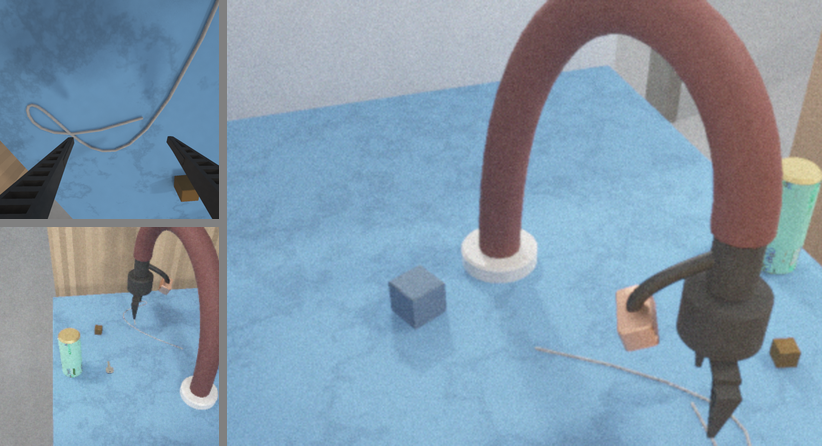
From the camera, how far is the block near (185,189)? Give it in cm. Digits only. 15.8
Estimate depth: pixel (171,31). Give it in cm. Digits only. 11.0
Any idea how far pixel (56,129) is from the block near (185,189)? Give it in cm. Digits only. 17.7
Estimate the distance from the camera to pixel (56,129). Give it in cm. Digits only. 15.2
Let me know the depth of pixel (107,7). Give it in cm. Digits only. 10.5
